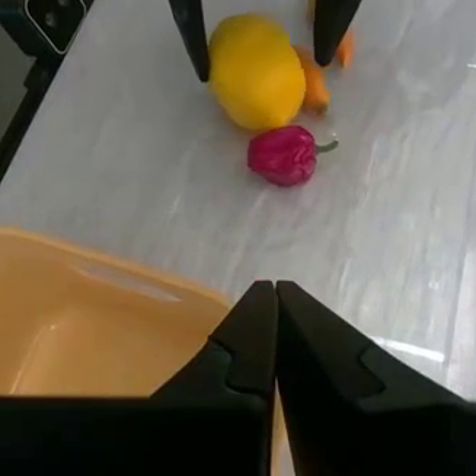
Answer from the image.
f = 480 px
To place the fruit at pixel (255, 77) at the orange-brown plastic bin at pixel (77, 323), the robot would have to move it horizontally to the left in the image.
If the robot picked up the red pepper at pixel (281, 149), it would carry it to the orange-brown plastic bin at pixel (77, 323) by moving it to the left in the frame.
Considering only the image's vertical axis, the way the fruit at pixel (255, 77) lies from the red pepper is up.
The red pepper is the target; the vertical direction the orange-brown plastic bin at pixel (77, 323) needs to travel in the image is up.
